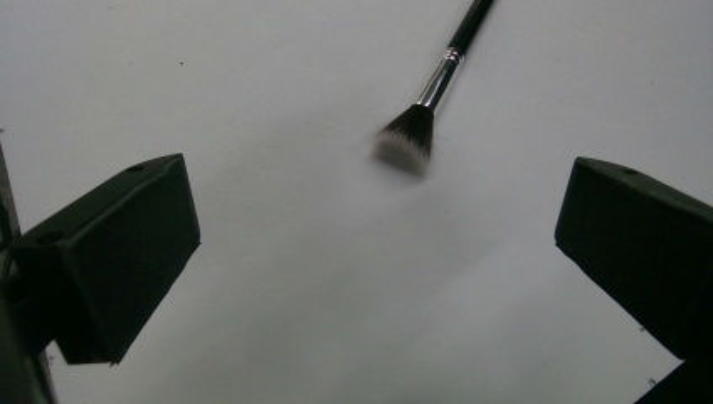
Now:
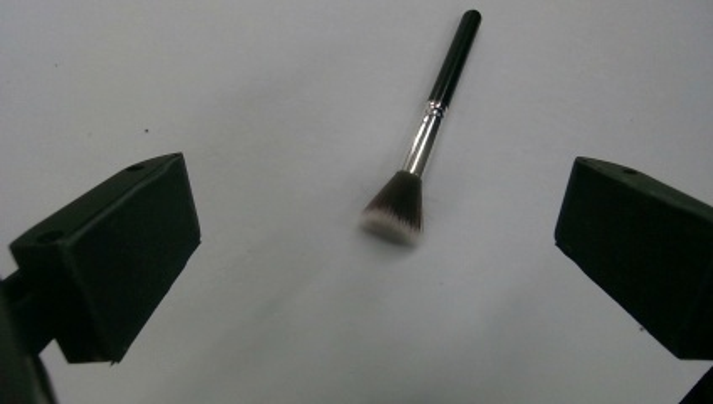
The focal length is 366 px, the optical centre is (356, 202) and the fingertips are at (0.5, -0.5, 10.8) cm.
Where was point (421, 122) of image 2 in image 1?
[438, 65]
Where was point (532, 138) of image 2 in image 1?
[547, 91]
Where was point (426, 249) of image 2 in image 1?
[434, 181]
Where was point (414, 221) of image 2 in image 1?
[423, 144]
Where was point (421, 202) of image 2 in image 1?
[432, 137]
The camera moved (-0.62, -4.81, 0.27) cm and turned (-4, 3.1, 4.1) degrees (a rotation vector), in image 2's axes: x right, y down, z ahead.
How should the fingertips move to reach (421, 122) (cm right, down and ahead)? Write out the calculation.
Match in image 1: (438, 65)
Lens distortion: small
With the camera's turn undone = (438, 65) rotated by (4, -3.1, -4.1) degrees = (408, 32)
Shift in y = 32 - 122 = -90 px
Pixels from centre = 32 - 202 = -170 px
Depth = (focal length · move down - pixels from centre · move ahead) / shift = (366 · (-4.81) - (-170) · 0.27) / (-90) = (-1760.46 - (-45.9)) / (-90) = -1714.56 / (-90) = 19.1 cm
Right of the camera = (x - centre x) · depth / focal length = (421 - 356) · 19.1 / 366 = 3.4 cm
Down from the camera = (y - centre y) · depth / focal length = (122 - 202) · 19.1 / 366 = -4.2 cm
From the fingertips = (right, down, depth) - fingertips = (3.4, -4.2, 19.1) - (0.5, -0.5, 10.8) = (2.9, -3.7, 8.3) cm
Between the fingers? no
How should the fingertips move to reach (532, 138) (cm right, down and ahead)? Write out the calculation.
Match in image 1: (547, 91)
Lens distortion: small
With the camera's turn undone = (547, 91) rotated by (4, -3.1, -4.1) degrees = (518, 53)
Shift in y = 53 - 138 = -85 px
Pixels from centre = 53 - 202 = -149 px
Depth = (focal length · move down - pixels from centre · move ahead) / shift = (366 · (-4.81) - (-149) · 0.27) / (-85) = (-1760.46 - (-40.23)) / (-85) = -1720.23 / (-85) = 20.2 cm
Right of the camera = (x - centre x) · depth / focal length = (532 - 356) · 20.2 / 366 = 9.7 cm
Down from the camera = (y - centre y) · depth / focal length = (138 - 202) · 20.2 / 366 = -3.5 cm
From the fingertips = (right, down, depth) - fingertips = (9.7, -3.5, 20.2) - (0.5, -0.5, 10.8) = (9.2, -3.0, 9.4) cm
Between the fingers? no
